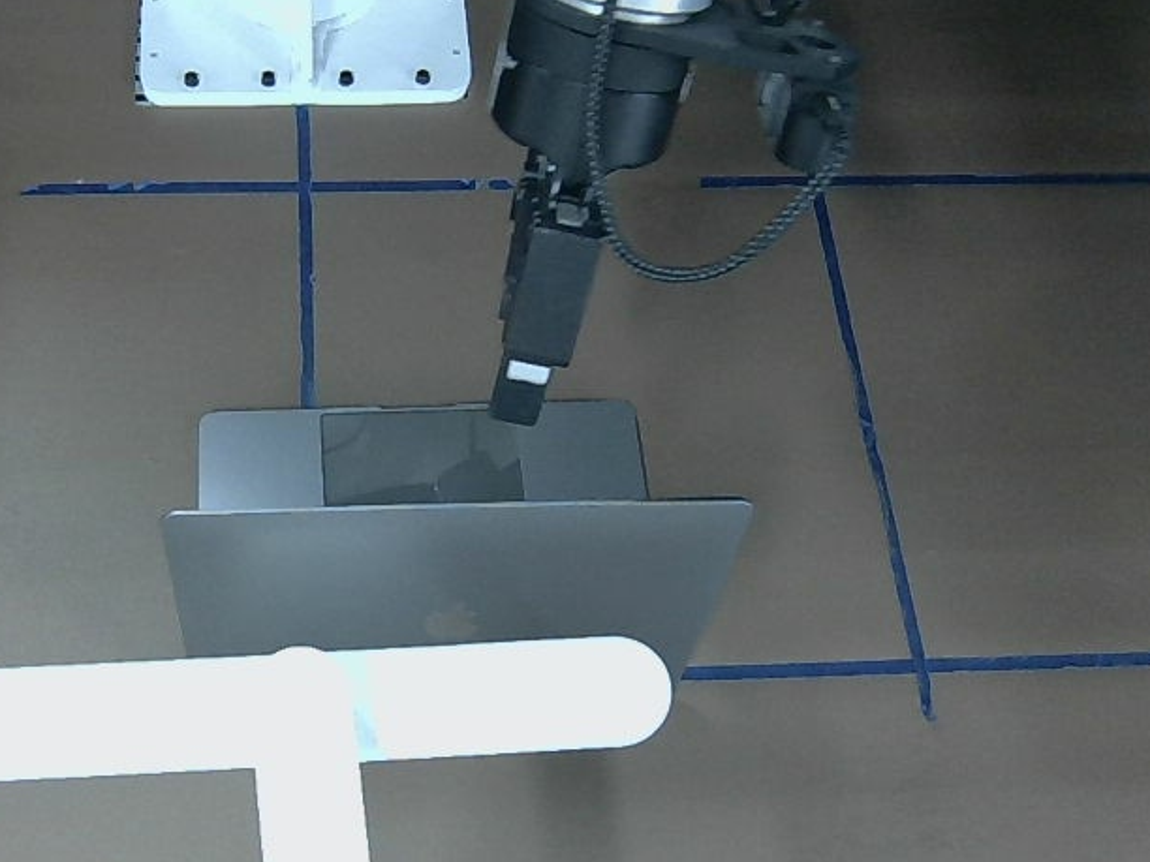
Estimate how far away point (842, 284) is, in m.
0.984
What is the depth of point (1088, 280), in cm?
100.1
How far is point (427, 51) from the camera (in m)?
1.041
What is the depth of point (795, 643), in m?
0.860
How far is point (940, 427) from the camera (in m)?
0.931
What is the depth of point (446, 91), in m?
1.030
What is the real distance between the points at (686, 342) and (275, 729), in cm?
59.2
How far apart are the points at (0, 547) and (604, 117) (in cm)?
53.4
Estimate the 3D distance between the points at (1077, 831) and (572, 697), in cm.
51.0
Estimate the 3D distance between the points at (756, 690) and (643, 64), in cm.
48.0
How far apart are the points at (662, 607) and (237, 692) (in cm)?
33.5
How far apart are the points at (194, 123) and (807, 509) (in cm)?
55.2
